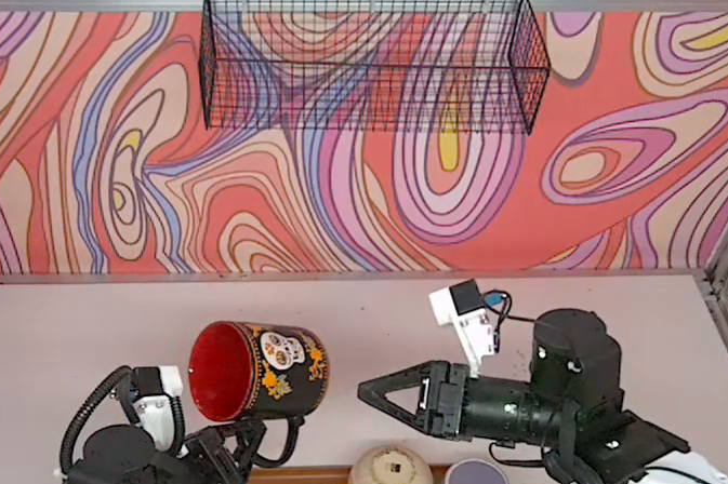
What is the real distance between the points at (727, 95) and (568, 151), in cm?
20.6
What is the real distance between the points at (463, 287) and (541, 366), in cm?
12.2
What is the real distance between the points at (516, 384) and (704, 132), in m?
0.625
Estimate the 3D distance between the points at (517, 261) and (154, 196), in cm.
57.6
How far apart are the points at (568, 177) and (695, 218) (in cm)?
22.6
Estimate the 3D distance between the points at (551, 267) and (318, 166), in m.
0.421
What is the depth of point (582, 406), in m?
0.634
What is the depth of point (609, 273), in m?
1.280
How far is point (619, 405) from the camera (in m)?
0.654
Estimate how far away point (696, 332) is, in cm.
118.5
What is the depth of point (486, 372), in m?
1.113
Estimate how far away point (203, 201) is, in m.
1.168
